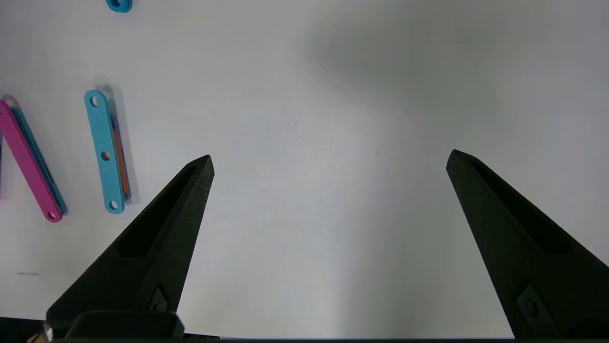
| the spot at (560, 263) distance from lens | 7 cm |
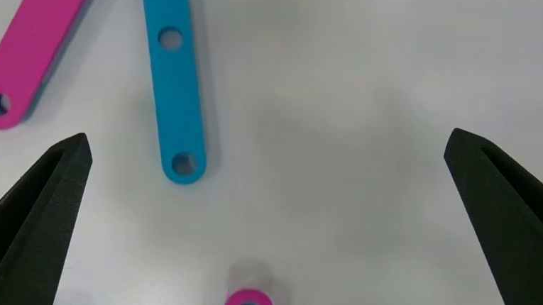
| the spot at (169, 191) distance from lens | 19 cm |
